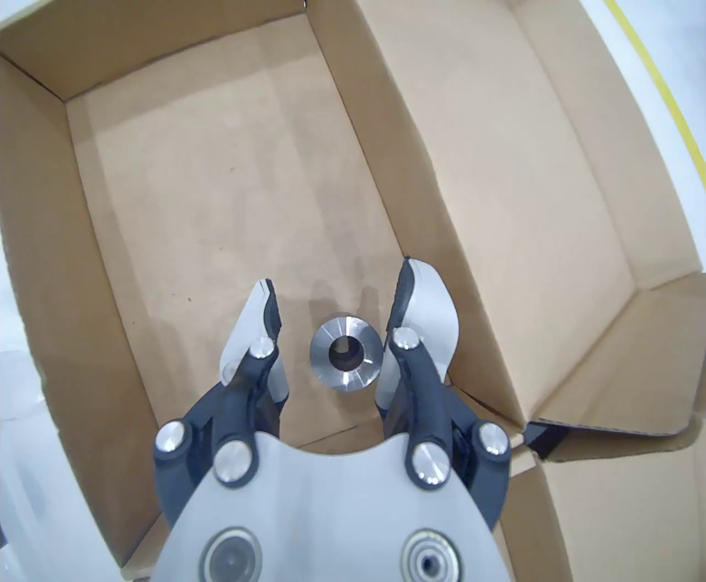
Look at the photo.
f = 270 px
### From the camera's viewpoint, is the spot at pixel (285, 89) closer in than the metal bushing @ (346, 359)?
nope

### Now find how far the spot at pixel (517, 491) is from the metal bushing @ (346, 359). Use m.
0.137 metres

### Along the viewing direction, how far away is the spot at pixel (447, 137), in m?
0.132 metres

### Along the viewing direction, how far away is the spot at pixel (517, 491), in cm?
14.9 centimetres

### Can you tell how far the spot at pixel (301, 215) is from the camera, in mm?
187 millimetres

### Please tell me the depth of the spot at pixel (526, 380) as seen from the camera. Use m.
0.123 metres

